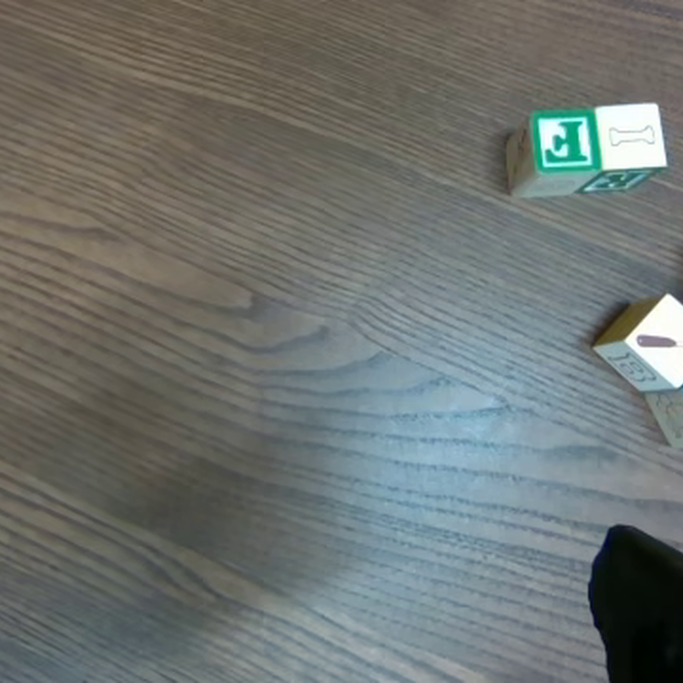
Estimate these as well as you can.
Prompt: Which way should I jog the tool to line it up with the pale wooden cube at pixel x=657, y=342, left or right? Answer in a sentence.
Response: The pale wooden cube at pixel x=657, y=342 is positioned to the gripper's right.

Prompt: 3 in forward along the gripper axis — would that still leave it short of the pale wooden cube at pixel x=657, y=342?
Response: yes

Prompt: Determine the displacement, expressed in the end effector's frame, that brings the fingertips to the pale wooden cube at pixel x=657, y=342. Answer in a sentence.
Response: Measured from the fingertips in the gripper frame, the pale wooden cube at pixel x=657, y=342 lies 6.7 in to the right, 1.7 in down and 6.6 in forward.

